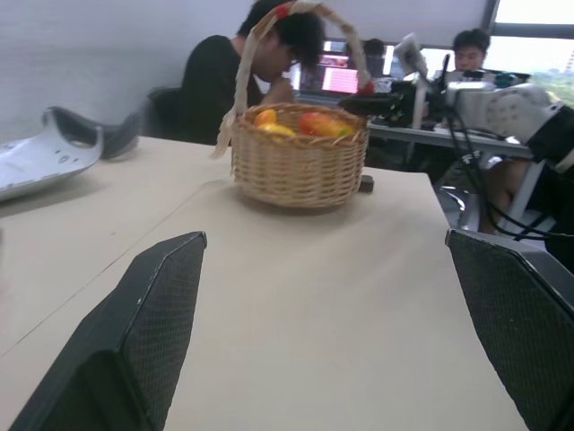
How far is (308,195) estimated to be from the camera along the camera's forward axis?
46.7cm

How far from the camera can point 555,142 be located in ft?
1.32

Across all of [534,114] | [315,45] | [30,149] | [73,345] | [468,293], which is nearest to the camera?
[73,345]

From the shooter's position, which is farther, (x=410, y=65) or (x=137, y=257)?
(x=410, y=65)

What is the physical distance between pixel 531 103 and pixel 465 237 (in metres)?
0.42

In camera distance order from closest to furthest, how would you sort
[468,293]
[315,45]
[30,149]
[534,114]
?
[468,293]
[534,114]
[30,149]
[315,45]

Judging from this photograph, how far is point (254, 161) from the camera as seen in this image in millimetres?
466

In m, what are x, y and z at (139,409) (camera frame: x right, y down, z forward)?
(-0.025, 0.033, 0.061)

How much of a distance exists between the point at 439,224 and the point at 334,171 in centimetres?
18.7

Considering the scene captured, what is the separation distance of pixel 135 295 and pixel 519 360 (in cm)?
7.6

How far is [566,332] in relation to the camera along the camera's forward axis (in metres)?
0.06

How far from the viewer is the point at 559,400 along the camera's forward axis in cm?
6.1

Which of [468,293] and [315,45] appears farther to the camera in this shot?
[315,45]

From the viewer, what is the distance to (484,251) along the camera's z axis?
0.08m

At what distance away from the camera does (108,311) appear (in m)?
0.06

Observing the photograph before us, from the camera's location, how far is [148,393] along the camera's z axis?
6.2 cm

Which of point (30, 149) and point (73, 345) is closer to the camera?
point (73, 345)

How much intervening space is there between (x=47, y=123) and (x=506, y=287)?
760mm

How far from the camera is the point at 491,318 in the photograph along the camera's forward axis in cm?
7.9

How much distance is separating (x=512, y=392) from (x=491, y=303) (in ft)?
0.06

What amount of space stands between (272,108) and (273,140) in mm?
154

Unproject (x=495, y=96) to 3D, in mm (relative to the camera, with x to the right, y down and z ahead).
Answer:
(258, -149, 430)

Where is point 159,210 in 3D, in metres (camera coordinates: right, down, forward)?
(-0.175, -0.010, 0.490)
